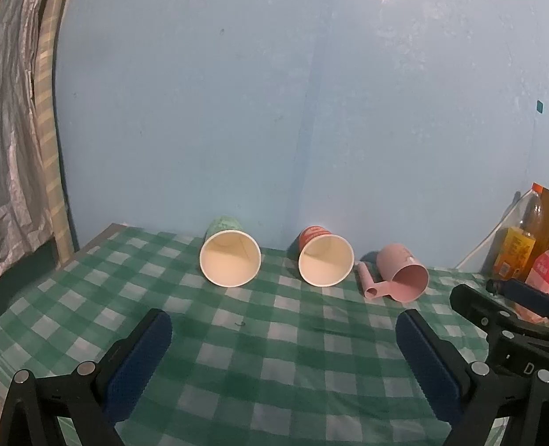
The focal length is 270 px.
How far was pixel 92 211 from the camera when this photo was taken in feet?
1.627

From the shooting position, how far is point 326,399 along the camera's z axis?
225 mm

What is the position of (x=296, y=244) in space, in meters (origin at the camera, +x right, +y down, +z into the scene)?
(0.042, 0.041, 0.516)

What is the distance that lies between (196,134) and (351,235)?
34.2 centimetres

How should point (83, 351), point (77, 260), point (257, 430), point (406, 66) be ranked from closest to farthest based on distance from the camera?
1. point (257, 430)
2. point (83, 351)
3. point (77, 260)
4. point (406, 66)

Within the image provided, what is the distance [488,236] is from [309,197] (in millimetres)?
459

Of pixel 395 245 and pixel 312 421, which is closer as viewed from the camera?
pixel 312 421

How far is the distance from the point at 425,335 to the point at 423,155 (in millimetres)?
464

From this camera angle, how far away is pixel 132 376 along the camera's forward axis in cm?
6.9

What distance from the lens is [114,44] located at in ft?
1.219

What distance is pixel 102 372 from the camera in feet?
0.197

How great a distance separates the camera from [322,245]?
0.467 m

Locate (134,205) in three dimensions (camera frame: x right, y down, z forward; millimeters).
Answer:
(-279, -36, 491)

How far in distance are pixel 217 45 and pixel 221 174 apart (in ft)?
0.765

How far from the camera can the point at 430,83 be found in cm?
39.4

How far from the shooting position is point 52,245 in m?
0.426

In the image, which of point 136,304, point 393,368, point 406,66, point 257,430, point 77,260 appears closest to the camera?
point 257,430

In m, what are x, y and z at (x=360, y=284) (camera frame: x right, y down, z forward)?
(0.146, 0.105, 0.441)

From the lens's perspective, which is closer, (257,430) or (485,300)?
(485,300)

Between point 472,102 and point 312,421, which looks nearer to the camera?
point 312,421

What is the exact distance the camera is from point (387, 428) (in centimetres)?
19.0

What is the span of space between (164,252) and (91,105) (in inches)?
13.31

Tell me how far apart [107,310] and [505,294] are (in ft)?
2.452
